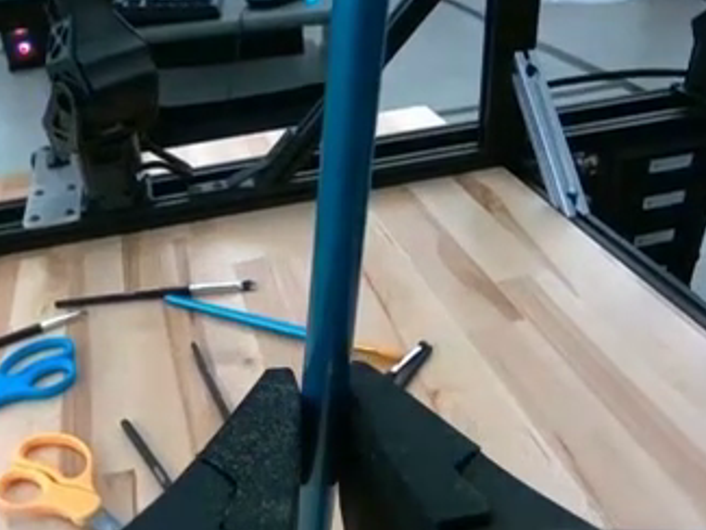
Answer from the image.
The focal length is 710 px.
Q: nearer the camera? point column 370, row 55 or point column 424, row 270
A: Point column 370, row 55.
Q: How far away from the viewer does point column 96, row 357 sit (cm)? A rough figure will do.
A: Around 46 cm.
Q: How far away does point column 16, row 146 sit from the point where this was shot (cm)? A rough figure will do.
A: Around 295 cm.
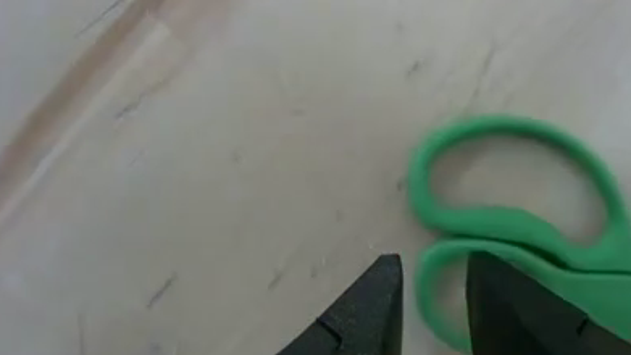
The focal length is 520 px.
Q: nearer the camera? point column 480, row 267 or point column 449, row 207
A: Point column 480, row 267.
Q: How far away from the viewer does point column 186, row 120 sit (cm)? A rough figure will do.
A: Around 12 cm.
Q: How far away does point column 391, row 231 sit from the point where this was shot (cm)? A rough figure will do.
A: Around 12 cm.
